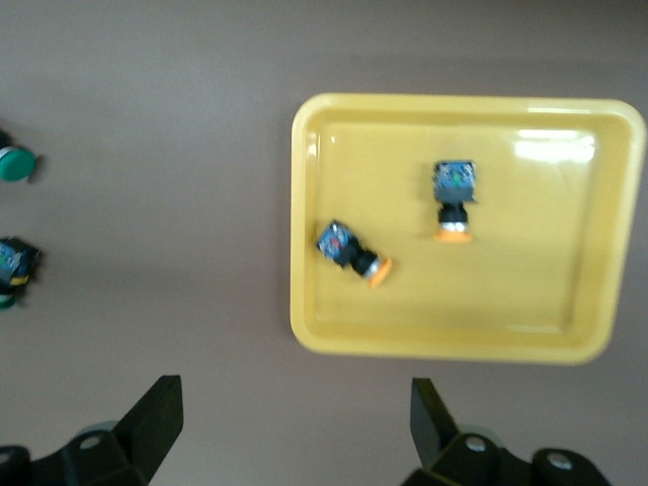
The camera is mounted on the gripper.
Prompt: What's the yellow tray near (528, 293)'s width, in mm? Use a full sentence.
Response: The estimated width of the yellow tray near (528, 293) is 333 mm.

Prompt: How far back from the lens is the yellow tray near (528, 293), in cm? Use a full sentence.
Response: The distance from the camera to the yellow tray near (528, 293) is 42.6 cm.

